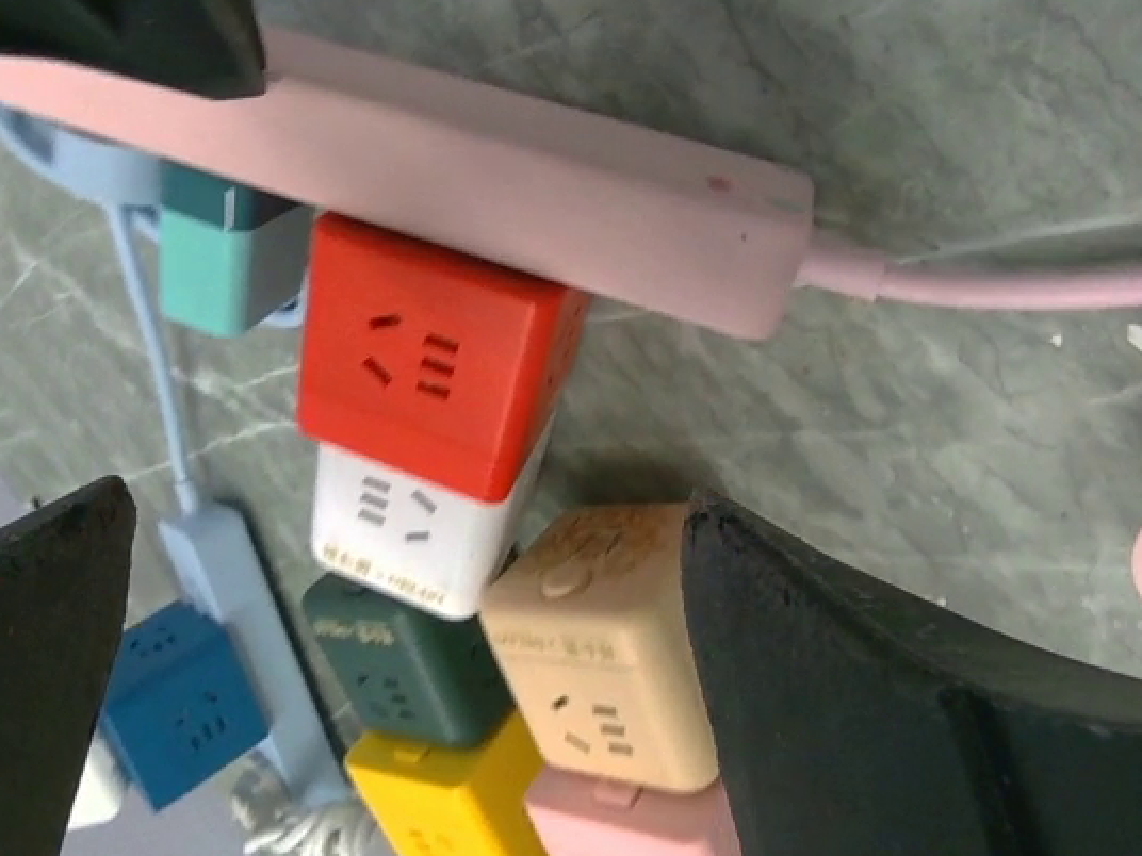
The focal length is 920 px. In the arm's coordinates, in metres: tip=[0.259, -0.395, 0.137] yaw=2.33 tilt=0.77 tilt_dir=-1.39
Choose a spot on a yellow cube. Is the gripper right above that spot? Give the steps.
Yellow cube: at (444, 793)
Going straight down, the gripper lands at: (731, 285)
Error right in the image ≈ -0.041 m
Error up in the image ≈ -0.164 m
Image right, in the arm's axes = (cos(yaw), sin(yaw)) = (cos(2.33), sin(2.33)) = (-0.688, 0.725)
Image up, in the arm's axes = (-sin(yaw), cos(yaw)) = (-0.725, -0.688)
Move = error right × image right + error up × image up = -0.041 × (-0.688, 0.725) + (-0.164) × (-0.725, -0.688) = (0.147, 0.083) m
New position = tip + move = (0.259, -0.395) + (0.147, 0.083) = (0.406, -0.312) m
Distance to move = √(0.147² + 0.083²) = 0.169 m
Lined up (within 0.02 m)? 0.169 ≥ 0.02, so no
